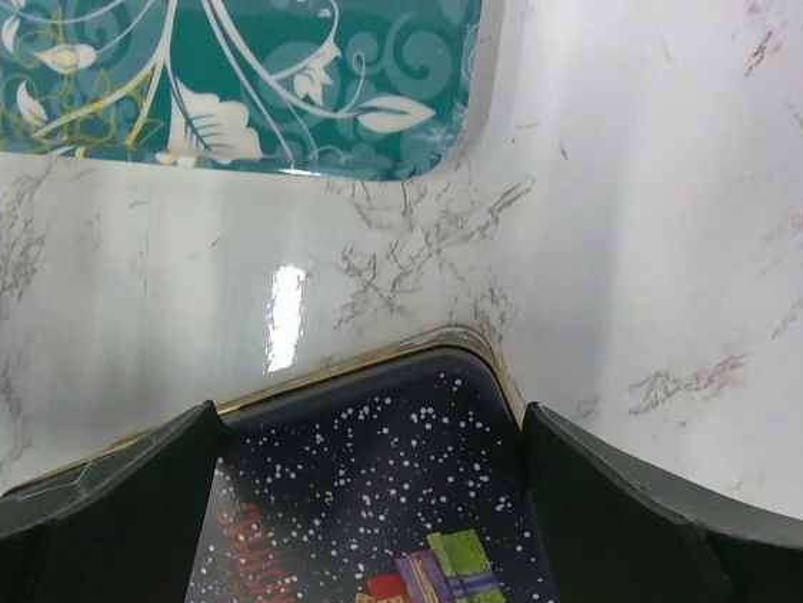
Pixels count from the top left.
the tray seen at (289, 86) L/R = left
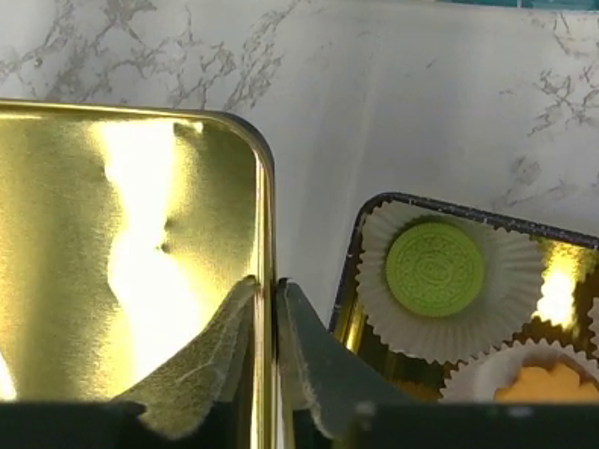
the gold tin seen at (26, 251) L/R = left
